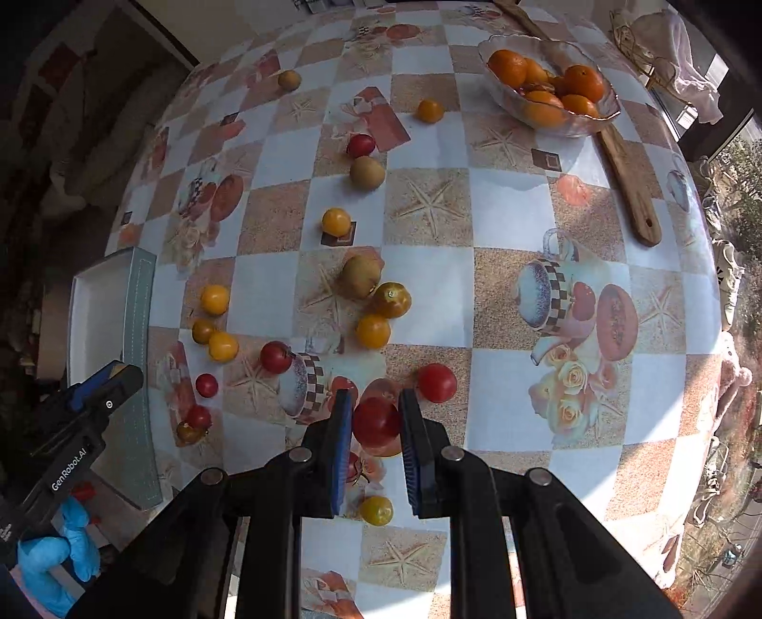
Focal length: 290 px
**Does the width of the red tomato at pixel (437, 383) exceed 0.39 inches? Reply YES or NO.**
YES.

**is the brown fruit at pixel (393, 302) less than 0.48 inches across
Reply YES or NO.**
NO.

